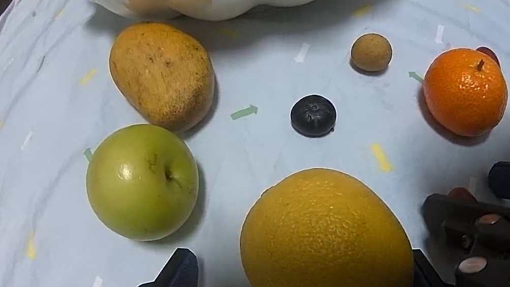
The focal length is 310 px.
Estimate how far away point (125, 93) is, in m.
0.14
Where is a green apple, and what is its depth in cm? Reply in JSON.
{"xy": [141, 174], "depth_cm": 10.0}
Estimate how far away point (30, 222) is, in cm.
12.6
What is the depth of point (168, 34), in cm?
14.1
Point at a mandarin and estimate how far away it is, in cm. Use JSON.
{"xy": [466, 85], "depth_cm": 12.6}
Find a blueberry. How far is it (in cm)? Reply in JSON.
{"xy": [313, 115], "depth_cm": 14.4}
